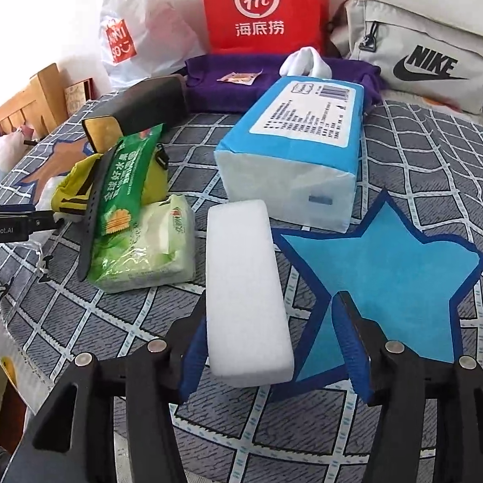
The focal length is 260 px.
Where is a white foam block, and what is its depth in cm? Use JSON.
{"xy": [242, 284], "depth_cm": 10.3}
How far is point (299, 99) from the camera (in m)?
0.19
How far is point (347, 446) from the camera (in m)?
0.09
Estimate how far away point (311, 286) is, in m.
0.15
